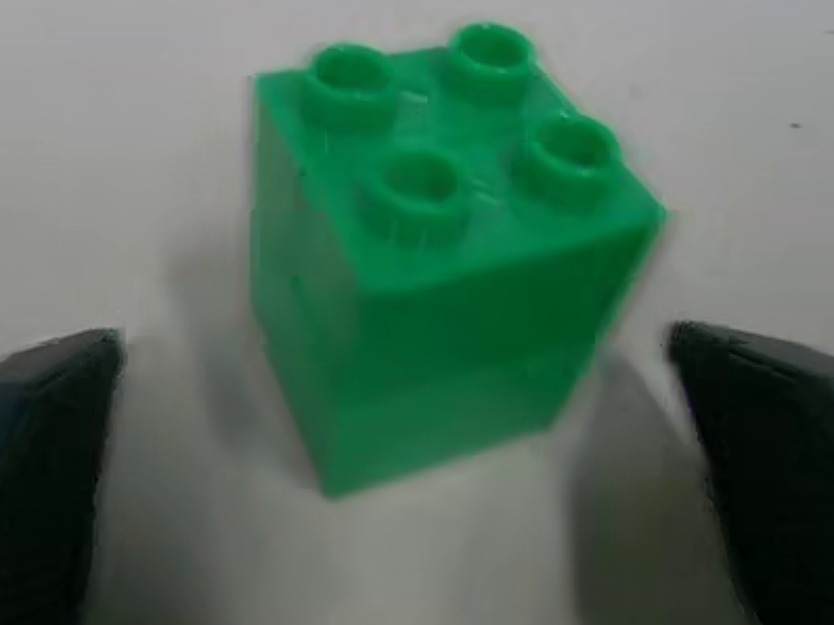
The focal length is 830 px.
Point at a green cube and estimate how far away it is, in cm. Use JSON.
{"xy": [455, 227], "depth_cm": 7.3}
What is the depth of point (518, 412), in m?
0.09
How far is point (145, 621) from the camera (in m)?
0.09
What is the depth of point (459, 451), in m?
0.10
